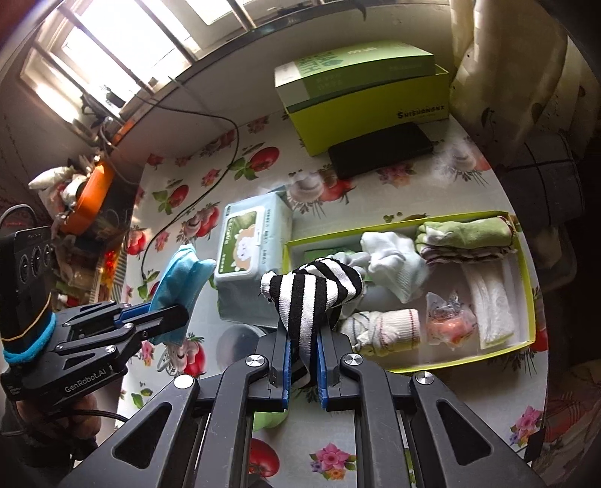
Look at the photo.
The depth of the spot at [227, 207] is 0.322 m.
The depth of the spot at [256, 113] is 0.473 m.
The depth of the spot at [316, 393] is 0.236 m.
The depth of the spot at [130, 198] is 0.614 m.
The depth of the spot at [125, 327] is 0.119 m.
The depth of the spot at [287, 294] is 0.109 m.
